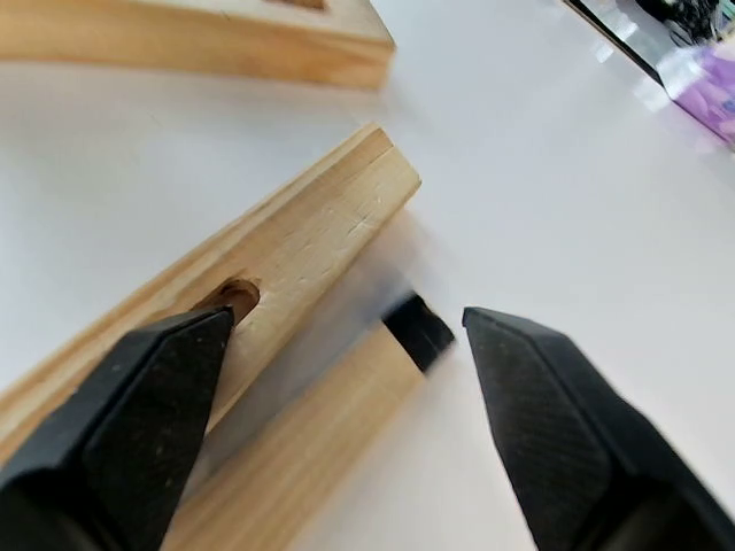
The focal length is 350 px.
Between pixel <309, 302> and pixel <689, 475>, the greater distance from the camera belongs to pixel <309, 302>.
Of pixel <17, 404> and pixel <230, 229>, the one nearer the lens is pixel <17, 404>.
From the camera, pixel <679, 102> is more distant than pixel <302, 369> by 30.9 centimetres.
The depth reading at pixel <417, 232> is 15.2 centimetres.
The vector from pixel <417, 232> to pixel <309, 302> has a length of 7.0 centimetres.
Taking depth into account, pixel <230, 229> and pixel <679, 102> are 57.4 centimetres apart.
